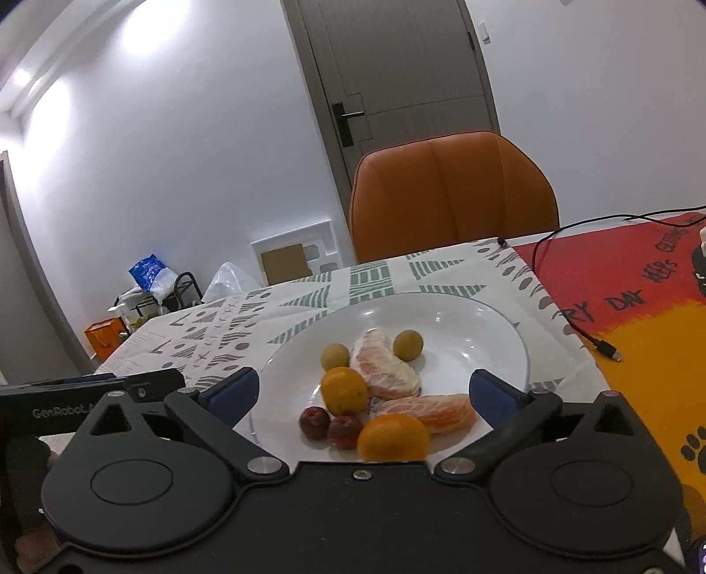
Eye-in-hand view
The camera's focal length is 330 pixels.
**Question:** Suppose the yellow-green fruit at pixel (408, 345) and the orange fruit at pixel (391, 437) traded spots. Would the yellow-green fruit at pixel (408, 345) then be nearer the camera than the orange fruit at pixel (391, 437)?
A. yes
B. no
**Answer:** A

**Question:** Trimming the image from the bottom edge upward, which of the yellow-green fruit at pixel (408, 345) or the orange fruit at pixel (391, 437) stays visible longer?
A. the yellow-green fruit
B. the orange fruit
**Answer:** A

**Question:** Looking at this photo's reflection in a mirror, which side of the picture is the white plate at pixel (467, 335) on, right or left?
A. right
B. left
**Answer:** B

